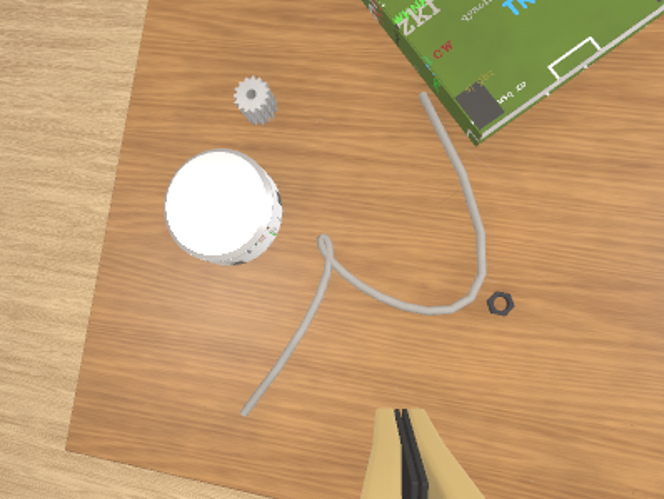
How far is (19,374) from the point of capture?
1077 mm

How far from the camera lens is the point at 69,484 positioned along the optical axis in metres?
1.011

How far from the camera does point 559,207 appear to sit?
32.3 centimetres

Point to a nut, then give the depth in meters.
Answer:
(508, 299), 0.310 meters

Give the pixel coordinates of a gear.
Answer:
(256,100)

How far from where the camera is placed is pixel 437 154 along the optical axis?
34.4 centimetres

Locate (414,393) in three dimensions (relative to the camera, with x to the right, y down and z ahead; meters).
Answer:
(0.062, 0.108, 0.317)

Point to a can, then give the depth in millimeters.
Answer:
(222, 207), 327 millimeters

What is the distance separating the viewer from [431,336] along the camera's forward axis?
0.322m

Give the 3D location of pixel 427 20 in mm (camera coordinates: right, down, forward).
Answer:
(71, -164, 338)

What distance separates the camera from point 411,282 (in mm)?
331

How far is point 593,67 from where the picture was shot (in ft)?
1.103

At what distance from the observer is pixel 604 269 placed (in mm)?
311
